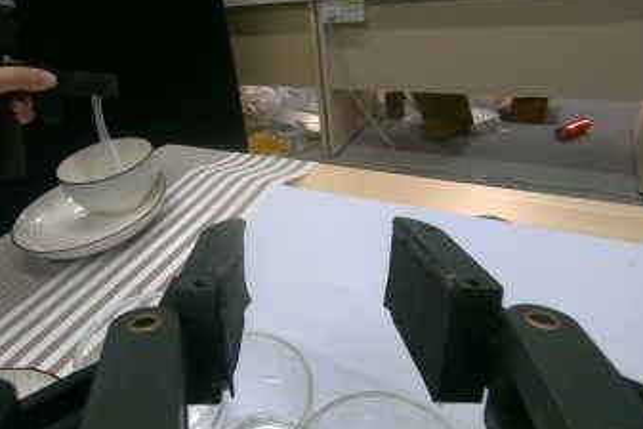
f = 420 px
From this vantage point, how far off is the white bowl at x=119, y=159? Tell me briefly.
The camera is separated from the white bowl at x=119, y=159 by 53.0 cm.
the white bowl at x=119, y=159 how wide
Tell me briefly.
The real-world width of the white bowl at x=119, y=159 is close to 11.2 cm.
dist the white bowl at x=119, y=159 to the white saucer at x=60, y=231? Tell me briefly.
distance from the white bowl at x=119, y=159 to the white saucer at x=60, y=231 is roughly 11.4 cm
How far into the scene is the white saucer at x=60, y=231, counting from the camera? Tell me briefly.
Relative to the camera, the white saucer at x=60, y=231 sits at a depth of 50.3 cm.
